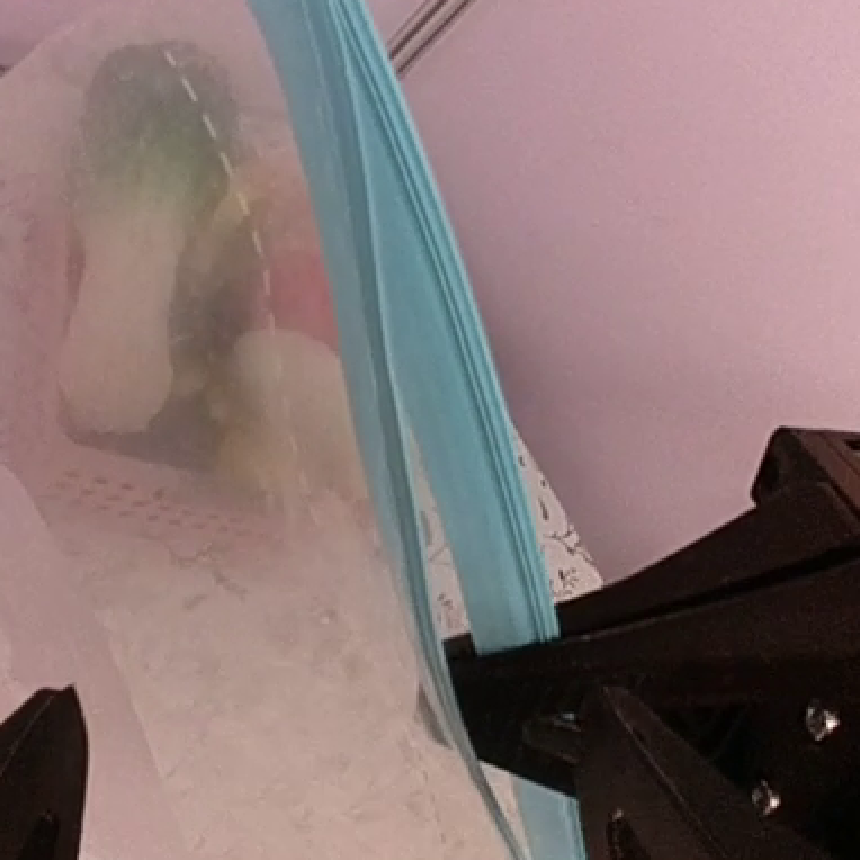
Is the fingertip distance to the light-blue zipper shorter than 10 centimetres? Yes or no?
Yes.
